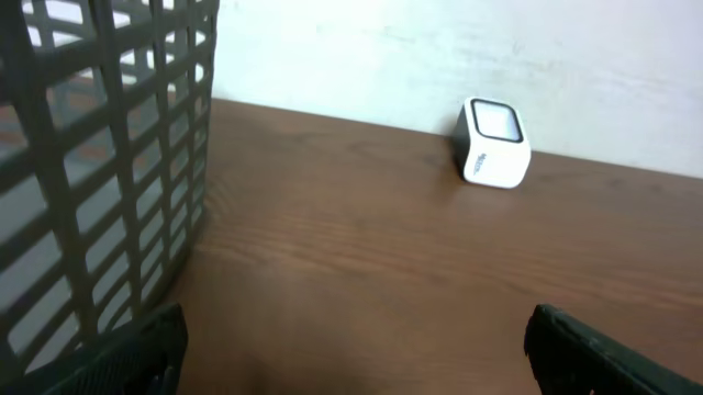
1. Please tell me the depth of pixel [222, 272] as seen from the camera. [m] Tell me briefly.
Pixel [222, 272] lies at roughly 0.294 metres from the camera.
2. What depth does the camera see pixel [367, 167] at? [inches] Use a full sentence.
From where the picture was taken, pixel [367, 167] is about 18.9 inches away.
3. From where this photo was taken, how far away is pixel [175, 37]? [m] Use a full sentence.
From where the picture was taken, pixel [175, 37] is about 0.177 metres away.
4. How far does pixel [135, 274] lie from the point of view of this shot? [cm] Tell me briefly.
The depth of pixel [135, 274] is 19.3 centimetres.
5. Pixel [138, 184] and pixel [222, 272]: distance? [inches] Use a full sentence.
The real-world distance between pixel [138, 184] and pixel [222, 272] is approximately 5.5 inches.
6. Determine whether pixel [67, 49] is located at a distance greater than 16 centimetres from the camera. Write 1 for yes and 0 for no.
0
